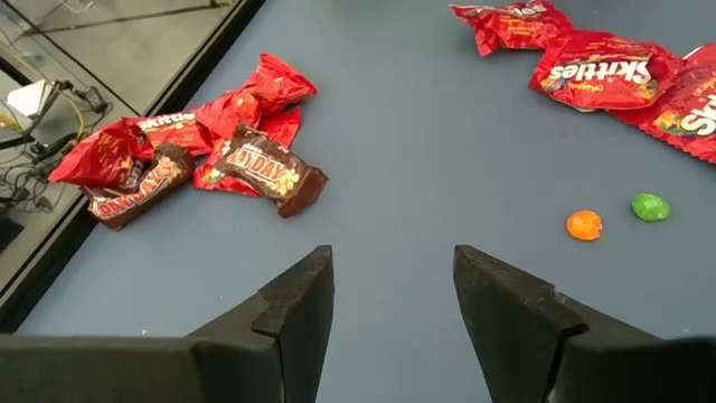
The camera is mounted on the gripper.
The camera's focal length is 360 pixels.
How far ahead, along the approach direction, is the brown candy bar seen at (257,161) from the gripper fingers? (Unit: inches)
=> The axial distance from the jaws to the brown candy bar seen at (257,161) is 5.9in.
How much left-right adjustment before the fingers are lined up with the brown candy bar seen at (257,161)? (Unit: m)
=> In the left-right direction, the brown candy bar seen at (257,161) is displaced from the claw by 0.082m to the left.
